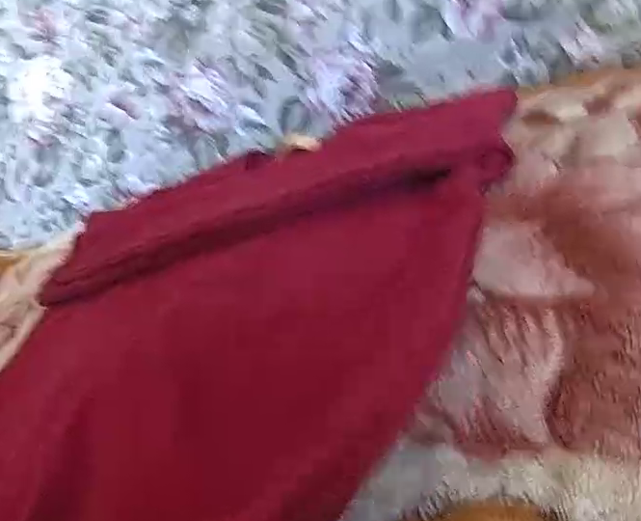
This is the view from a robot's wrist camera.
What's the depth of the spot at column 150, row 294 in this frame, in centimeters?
roughly 39.0 cm
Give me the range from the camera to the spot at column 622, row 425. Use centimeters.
roughly 17.0 cm
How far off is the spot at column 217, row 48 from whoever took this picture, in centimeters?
roughly 61.4 cm
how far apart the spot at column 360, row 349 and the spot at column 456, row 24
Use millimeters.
roughly 397 mm
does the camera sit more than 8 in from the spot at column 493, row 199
yes
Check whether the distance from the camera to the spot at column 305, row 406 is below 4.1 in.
no
